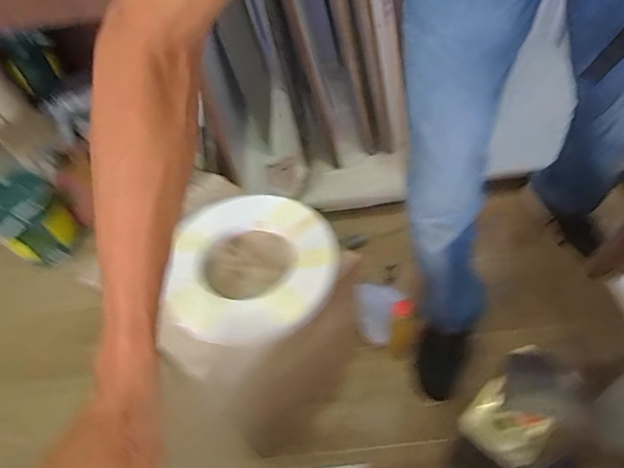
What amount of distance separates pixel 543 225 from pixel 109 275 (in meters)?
1.053

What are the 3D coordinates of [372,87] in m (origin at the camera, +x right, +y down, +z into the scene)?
(0.144, -0.347, 1.045)

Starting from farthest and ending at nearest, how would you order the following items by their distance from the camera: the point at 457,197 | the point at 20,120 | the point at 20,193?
1. the point at 20,120
2. the point at 20,193
3. the point at 457,197

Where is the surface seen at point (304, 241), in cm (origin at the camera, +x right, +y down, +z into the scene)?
(-1.2, 1.3, 73.8)

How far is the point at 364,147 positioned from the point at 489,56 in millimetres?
682

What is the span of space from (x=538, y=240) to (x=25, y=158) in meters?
1.393

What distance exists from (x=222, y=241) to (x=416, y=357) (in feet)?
1.567

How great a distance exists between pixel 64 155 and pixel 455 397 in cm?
106.5

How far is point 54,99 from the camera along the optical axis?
111.6 centimetres

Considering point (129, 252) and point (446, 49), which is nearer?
point (129, 252)

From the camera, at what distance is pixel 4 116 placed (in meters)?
1.430

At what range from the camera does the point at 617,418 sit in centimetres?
68.5

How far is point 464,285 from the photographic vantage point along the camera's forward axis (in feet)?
2.495

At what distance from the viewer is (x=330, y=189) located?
1.166 meters

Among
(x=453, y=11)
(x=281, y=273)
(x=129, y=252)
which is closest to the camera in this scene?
(x=129, y=252)

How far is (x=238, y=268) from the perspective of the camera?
734 mm

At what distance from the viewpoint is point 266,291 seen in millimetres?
697

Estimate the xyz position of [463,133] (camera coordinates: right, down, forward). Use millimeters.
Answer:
(183, -121, 528)

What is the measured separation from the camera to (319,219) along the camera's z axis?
75.5 centimetres

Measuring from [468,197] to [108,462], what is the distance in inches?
19.96

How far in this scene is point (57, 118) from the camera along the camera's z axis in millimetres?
1110

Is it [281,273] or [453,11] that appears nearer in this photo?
[453,11]

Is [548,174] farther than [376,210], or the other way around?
[376,210]
